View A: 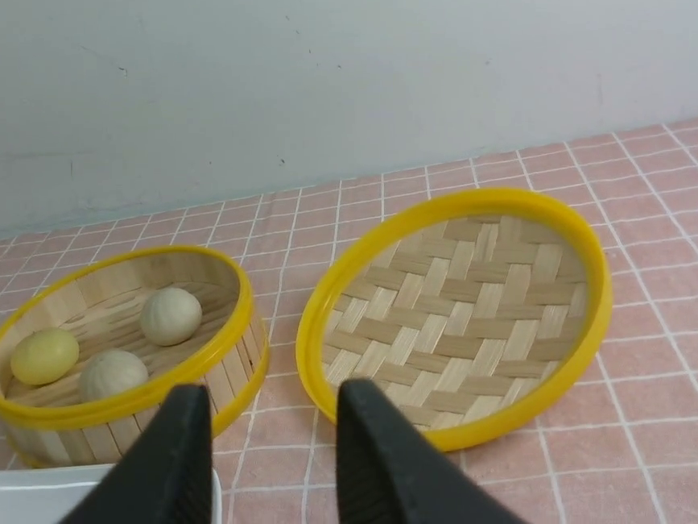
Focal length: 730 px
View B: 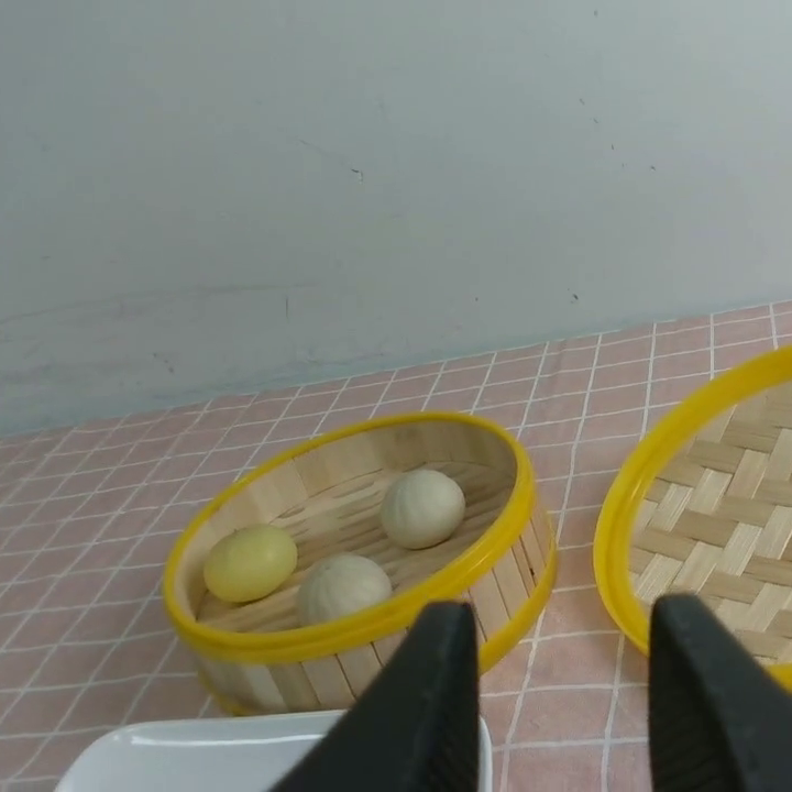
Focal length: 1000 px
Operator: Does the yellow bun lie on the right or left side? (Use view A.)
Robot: left
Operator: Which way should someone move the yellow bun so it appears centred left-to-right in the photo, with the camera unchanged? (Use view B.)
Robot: right
